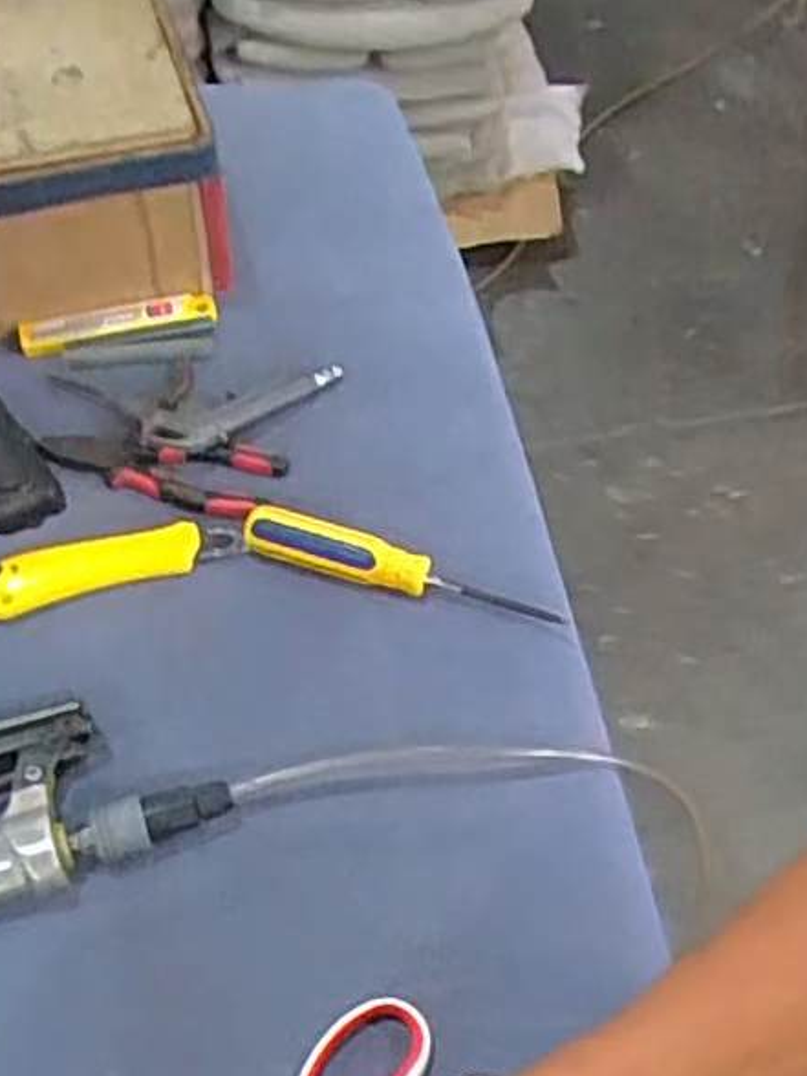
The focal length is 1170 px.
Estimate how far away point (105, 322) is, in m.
0.809
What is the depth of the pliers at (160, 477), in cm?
74.5
